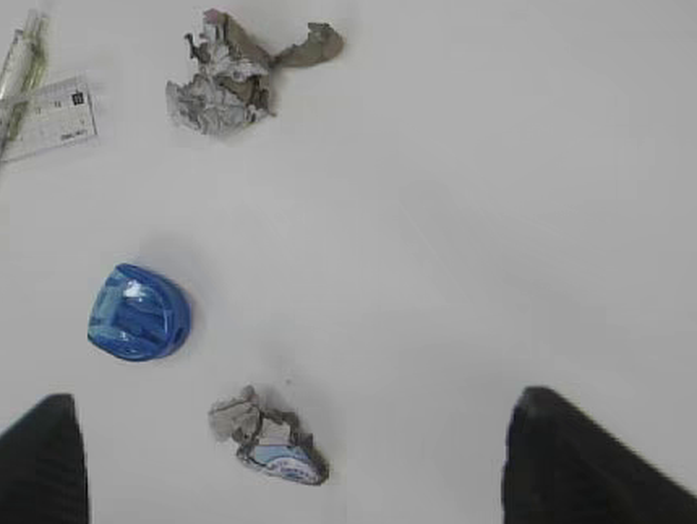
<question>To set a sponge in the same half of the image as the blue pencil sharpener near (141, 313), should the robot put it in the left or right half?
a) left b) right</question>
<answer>a</answer>
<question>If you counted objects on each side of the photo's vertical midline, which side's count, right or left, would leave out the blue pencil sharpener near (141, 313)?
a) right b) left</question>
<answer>a</answer>
